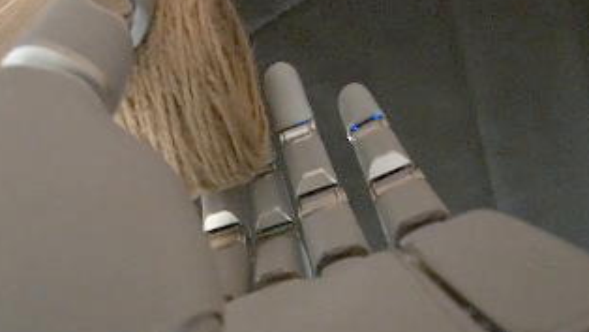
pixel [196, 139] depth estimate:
11.7 centimetres.
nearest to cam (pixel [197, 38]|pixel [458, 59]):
Pixel [197, 38].
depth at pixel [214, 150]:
11.9 centimetres.
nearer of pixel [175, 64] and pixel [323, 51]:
Pixel [175, 64].
